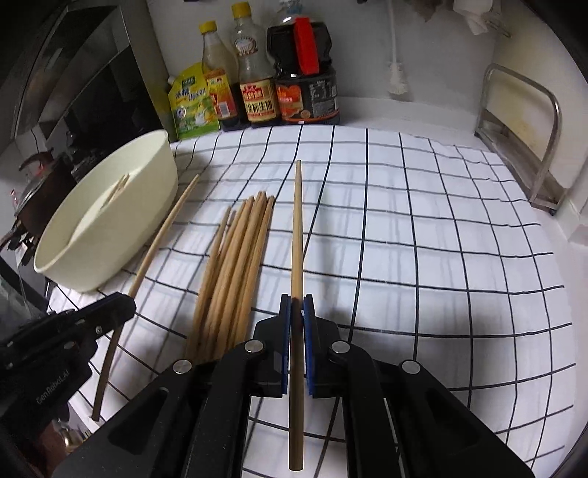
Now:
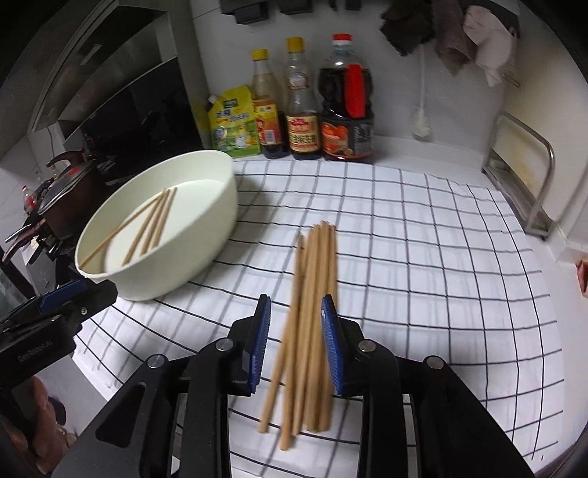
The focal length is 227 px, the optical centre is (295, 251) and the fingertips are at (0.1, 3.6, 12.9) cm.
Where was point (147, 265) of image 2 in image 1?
[75, 258]
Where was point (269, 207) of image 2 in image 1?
[210, 183]
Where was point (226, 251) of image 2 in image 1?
[161, 234]
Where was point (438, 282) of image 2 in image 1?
[406, 267]
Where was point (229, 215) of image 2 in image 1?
[162, 196]
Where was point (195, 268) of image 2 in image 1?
[125, 256]
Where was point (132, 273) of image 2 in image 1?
[66, 266]
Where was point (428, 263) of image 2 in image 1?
[394, 238]
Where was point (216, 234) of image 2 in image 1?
[143, 218]
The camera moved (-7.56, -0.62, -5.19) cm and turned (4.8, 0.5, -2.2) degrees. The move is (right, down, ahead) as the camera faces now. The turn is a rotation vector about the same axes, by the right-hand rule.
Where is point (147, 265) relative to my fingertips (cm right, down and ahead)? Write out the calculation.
In image 1: (75, 258)
Lens distortion: too large to triangulate
Depth ~ 19.2 cm
Right of the camera ~ -14.9 cm
Down from the camera ~ 1.5 cm
Offset = (right, down, depth) - fingertips = (-14.9, 1.5, 19.2) - (0.1, 3.6, 12.9) = (-15.0, -2.1, 6.3) cm
Between the fingers? no
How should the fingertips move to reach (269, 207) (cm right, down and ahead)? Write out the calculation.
In image 1: (210, 183)
Lens distortion: too large to triangulate
Depth ~ 34.2 cm
Right of the camera = (x - centre x) * depth / focal length = (269 - 295) * 34.2 / 227 = -3.9 cm
Down from the camera = (y - centre y) * depth / focal length = (207 - 251) * 34.2 / 227 = -6.6 cm
Offset = (right, down, depth) - fingertips = (-3.9, -6.6, 34.2) - (0.1, 3.6, 12.9) = (-4.0, -10.2, 21.3) cm
Between the fingers? no
